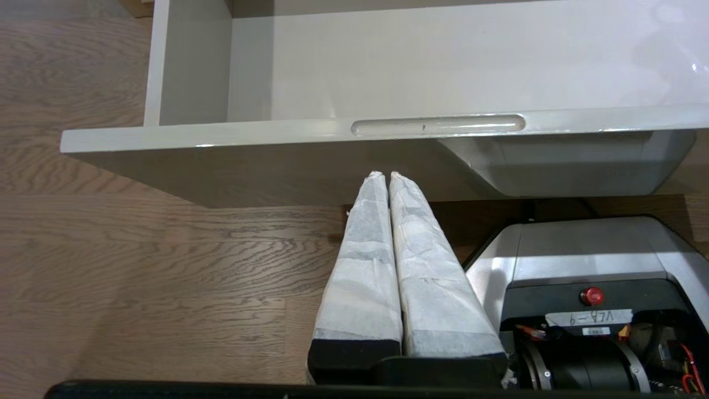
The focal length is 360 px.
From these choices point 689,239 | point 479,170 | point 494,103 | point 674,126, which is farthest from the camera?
point 689,239

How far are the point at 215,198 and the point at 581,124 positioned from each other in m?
0.375

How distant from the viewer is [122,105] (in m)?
0.970

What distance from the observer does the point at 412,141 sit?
0.266m

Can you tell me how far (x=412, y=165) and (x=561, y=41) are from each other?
35.4 centimetres

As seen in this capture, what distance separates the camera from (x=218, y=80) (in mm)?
474

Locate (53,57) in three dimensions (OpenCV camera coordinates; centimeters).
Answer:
(-85.5, -42.6, 101.8)

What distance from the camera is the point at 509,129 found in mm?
260

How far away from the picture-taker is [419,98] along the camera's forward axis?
1.617 feet

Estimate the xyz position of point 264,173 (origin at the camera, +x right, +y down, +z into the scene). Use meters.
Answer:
(-0.084, -0.031, 0.339)

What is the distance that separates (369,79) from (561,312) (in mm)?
468

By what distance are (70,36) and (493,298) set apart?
1298 mm

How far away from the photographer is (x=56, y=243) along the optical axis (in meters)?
0.911

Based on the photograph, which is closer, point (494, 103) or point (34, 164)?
point (494, 103)

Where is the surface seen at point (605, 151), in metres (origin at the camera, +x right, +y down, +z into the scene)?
(0.205, -0.045, 0.291)

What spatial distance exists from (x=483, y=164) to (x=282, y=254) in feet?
2.052

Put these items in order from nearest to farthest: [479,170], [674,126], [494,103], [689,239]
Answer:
[674,126]
[479,170]
[494,103]
[689,239]

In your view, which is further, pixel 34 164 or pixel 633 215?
pixel 34 164

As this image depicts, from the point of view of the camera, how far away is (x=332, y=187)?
1.275 feet

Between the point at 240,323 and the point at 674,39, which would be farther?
the point at 240,323

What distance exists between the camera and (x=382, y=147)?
0.276 meters

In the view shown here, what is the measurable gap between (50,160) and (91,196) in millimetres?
169

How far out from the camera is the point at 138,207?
2.976ft
